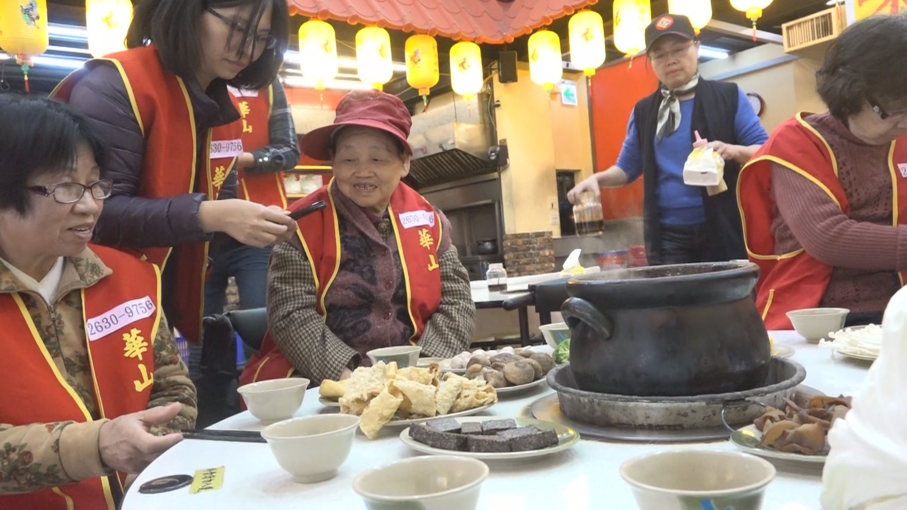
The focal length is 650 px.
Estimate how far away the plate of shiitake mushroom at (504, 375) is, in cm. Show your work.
Endpoints: (466, 366), (556, 365)
Real size: about 17.4 cm
Size in the image = sqrt((556 - 466)^2 + (366 - 365)^2) = 90 px
Distance = focal length * real size / size in the image = 650 * 17.4 / 90 = 125.7 cm
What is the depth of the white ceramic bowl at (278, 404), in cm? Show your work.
Endpoints: (239, 394), (309, 381)
Real size: about 13.2 cm
Size in the image = sqrt((309 - 239)^2 + (394 - 381)^2) = 71 px
Distance = focal length * real size / size in the image = 650 * 13.2 / 71 = 120.8 cm
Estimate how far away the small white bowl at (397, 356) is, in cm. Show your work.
Endpoints: (366, 354), (420, 352)
Real size: about 11.9 cm
Size in the image = sqrt((420 - 366)^2 + (354 - 352)^2) = 54 px
Distance = focal length * real size / size in the image = 650 * 11.9 / 54 = 143.2 cm
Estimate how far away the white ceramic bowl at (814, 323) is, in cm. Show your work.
Endpoints: (787, 317), (849, 311)
Real size: about 14.4 cm
Size in the image = sqrt((849 - 787)^2 + (317 - 311)^2) = 62 px
Distance = focal length * real size / size in the image = 650 * 14.4 / 62 = 151.0 cm
